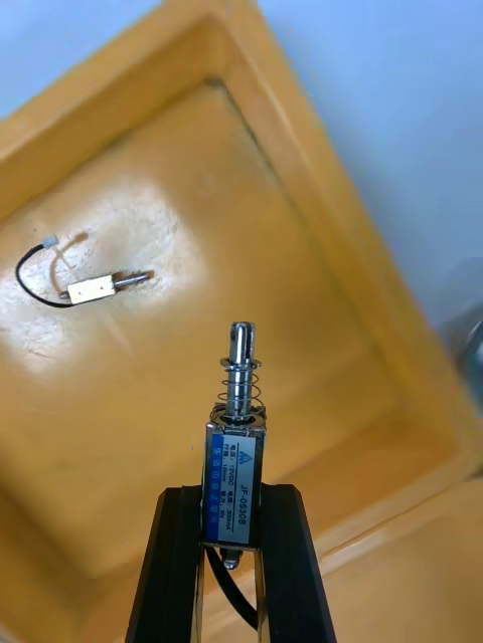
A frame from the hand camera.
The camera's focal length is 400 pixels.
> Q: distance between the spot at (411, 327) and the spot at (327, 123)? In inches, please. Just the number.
5.6
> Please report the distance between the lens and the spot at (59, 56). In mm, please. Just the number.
245
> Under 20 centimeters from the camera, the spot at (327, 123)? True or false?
false
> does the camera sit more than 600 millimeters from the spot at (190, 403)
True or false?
false
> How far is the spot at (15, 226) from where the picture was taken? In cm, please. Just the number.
26.5
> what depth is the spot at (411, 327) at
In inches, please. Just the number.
8.5
